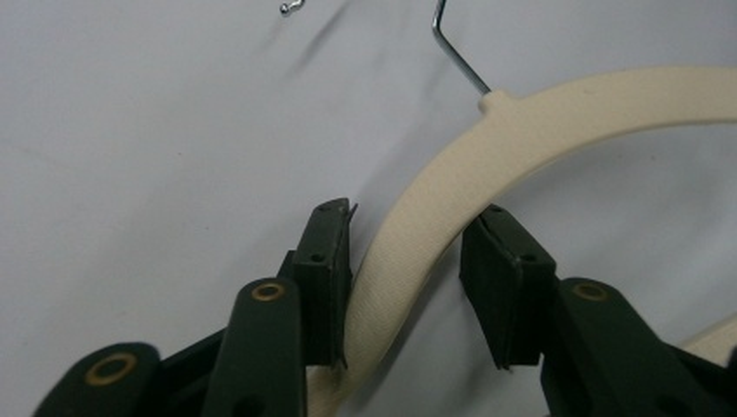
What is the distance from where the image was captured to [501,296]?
2.92 inches

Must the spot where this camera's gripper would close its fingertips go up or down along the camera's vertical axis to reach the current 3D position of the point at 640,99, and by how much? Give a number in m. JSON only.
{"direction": "up", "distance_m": 0.029}

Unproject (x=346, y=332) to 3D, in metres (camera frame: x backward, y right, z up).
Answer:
(-0.084, -0.005, -0.028)

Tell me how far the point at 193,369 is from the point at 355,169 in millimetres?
75

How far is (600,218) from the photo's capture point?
0.113 m

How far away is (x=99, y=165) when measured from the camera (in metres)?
0.127

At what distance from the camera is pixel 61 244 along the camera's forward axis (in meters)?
0.118

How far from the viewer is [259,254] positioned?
4.48 inches

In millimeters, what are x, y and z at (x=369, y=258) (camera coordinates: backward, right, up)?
(-84, 0, -11)

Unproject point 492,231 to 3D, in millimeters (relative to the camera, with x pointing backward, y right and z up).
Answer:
(-80, 26, -5)

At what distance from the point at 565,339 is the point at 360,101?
9.7 centimetres

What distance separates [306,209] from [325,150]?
0.021m

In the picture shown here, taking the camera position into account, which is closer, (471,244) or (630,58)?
(471,244)

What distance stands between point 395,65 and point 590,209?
0.080 metres

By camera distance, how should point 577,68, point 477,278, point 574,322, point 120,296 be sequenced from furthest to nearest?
point 577,68, point 120,296, point 477,278, point 574,322

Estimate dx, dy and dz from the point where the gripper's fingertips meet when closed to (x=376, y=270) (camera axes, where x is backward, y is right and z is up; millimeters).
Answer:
(30, -8, -6)

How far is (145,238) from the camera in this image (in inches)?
4.61

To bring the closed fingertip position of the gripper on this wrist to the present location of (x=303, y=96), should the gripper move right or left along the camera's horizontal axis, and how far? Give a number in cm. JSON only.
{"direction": "left", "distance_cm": 3.3}

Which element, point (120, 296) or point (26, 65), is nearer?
point (120, 296)

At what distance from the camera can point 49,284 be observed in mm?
113

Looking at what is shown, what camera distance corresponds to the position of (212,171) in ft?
0.407

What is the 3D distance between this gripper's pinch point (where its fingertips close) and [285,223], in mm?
35

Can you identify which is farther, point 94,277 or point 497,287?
point 94,277

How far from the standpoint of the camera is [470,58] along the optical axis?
13.5 cm

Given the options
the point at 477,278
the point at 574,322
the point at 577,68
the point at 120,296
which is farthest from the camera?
the point at 577,68

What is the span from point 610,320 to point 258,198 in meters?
0.098

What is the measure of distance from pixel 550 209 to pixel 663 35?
0.083m
